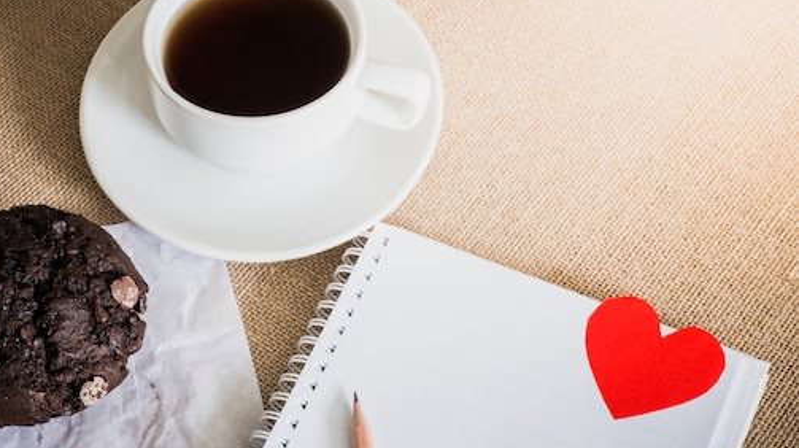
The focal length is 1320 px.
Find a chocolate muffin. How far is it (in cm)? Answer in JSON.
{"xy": [19, 316], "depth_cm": 49.6}
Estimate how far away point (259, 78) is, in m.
0.53
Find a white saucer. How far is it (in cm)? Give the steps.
Location: (240, 197)
Edges: (88, 159), (431, 153)
Apparent span = √((431 − 88)² + (159 − 153)²) = 343 px
Actual span ≈ 14.2 cm
Distance from the camera = focal length × actual span / apparent span = 1320 × 14.2 / 343 = 54.6 cm
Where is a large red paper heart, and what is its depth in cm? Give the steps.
Location: (647, 359)
Edges: (585, 337), (715, 382)
Apparent span = √((715 − 585)² + (382 − 337)²) = 138 px
Actual span ≈ 5.6 cm
Distance from the camera = focal length × actual span / apparent span = 1320 × 5.6 / 138 = 53.6 cm
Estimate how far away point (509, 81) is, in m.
0.59
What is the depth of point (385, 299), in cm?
54.4
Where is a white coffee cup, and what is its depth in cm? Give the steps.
Location: (293, 124)
Edges: (143, 35), (420, 115)
Apparent span = √((420 − 143)² + (115 − 35)²) = 288 px
Actual span ≈ 11.4 cm
Distance from the camera = focal length × actual span / apparent span = 1320 × 11.4 / 288 = 52.2 cm
